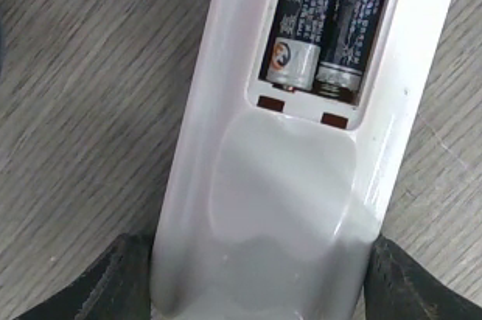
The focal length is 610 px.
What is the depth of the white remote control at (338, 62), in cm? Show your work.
Real span ≈ 4.8 cm
Endpoints: (204, 29), (425, 84)
Span in pixels = √((425 - 204)² + (84 - 29)²) = 228 px
Distance = focal length · real span / span in pixels = 610 · 4.8 / 228 = 12.8 cm
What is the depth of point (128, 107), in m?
0.145
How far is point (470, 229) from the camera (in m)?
0.151
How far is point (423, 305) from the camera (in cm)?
9.9
